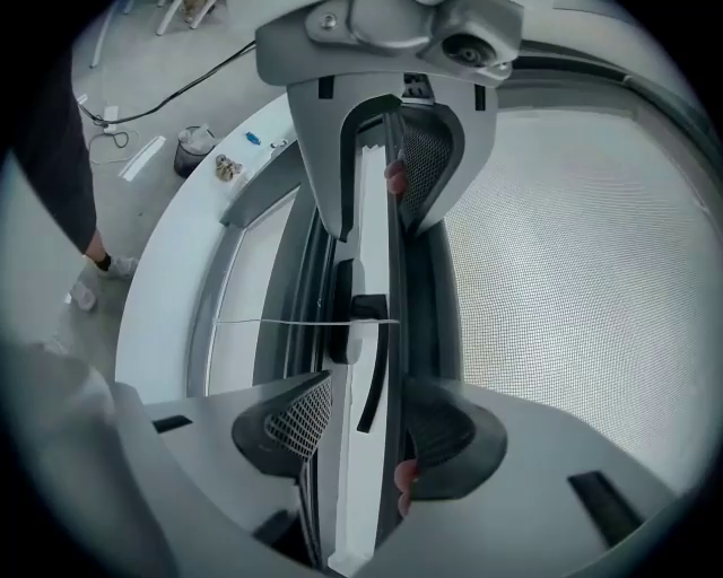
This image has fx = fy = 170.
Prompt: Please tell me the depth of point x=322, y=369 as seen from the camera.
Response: 15.8 cm

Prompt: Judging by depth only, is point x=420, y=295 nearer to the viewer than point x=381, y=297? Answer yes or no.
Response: yes

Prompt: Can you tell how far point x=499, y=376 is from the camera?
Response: 11.6 cm

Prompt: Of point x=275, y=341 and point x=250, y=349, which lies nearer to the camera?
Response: point x=275, y=341

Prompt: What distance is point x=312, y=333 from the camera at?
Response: 16.1 cm

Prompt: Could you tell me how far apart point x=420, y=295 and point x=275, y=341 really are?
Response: 14.1 cm

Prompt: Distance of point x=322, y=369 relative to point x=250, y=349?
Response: 37.0 cm

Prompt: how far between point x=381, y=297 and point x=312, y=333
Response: 7.7 cm

